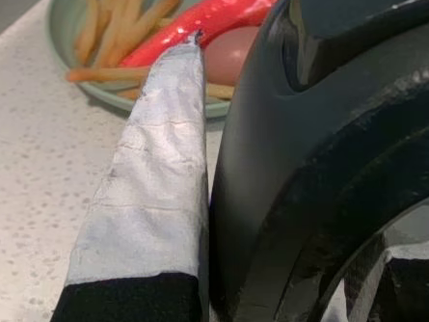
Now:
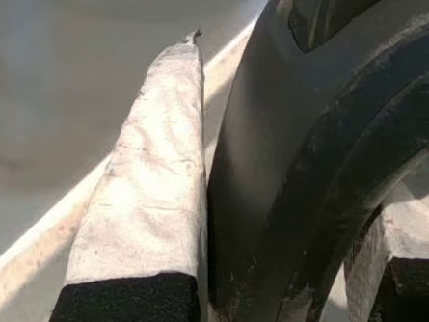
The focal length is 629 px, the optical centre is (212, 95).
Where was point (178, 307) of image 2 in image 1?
on the gripper
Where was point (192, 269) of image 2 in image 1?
on the gripper
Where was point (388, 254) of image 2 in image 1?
on the gripper
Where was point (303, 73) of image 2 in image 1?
on the gripper
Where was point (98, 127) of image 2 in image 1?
out of view
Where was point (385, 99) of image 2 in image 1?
on the gripper
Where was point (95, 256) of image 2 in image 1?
on the gripper
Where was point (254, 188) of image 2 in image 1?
on the gripper
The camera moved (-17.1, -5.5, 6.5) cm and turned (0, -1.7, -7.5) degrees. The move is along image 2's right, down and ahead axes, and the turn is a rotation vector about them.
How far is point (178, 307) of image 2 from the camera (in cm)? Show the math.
Same point in image 1: it moves with the camera, so can't triangulate
Depth ≈ 7.8 cm
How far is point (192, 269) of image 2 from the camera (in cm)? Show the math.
Same point in image 1: it moves with the camera, so can't triangulate
Depth ≈ 8.3 cm
